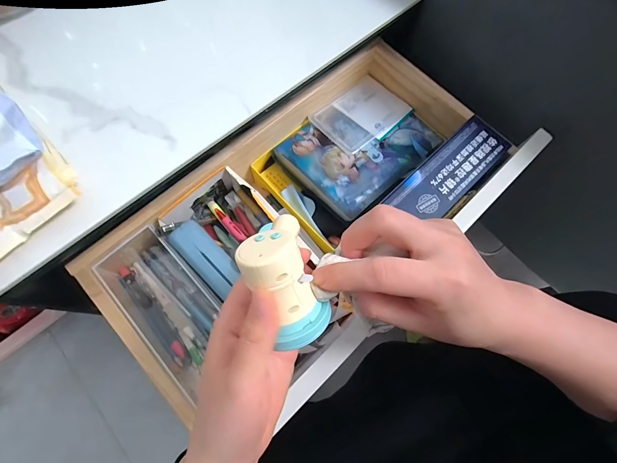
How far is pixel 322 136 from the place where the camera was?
0.424 meters

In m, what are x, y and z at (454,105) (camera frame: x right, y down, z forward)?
(0.191, -0.166, 0.404)

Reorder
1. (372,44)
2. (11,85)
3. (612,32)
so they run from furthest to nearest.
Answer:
(372,44) → (11,85) → (612,32)

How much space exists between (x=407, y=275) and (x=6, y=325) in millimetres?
688

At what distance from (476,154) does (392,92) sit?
0.164 m

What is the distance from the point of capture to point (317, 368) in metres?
0.285

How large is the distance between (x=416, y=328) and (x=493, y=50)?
0.352 meters

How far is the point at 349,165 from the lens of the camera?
0.409 m

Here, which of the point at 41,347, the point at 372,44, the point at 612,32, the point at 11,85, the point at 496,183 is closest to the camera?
the point at 612,32

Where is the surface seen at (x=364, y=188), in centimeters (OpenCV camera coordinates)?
(7.3, -5.6, 39.9)

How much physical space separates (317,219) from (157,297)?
0.217m

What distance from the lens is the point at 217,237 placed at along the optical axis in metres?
0.413

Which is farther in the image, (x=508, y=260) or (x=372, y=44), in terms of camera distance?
(x=508, y=260)

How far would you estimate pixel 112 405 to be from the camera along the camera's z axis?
64.3 centimetres

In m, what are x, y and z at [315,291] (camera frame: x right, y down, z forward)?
(0.004, 0.036, 0.183)

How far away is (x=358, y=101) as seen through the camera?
448 millimetres

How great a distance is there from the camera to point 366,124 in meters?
0.435

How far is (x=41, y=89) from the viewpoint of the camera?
31.6cm

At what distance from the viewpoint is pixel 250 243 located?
174 millimetres

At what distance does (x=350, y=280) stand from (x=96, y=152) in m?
0.279

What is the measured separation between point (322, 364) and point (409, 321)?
0.130 metres

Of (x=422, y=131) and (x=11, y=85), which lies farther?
(x=422, y=131)
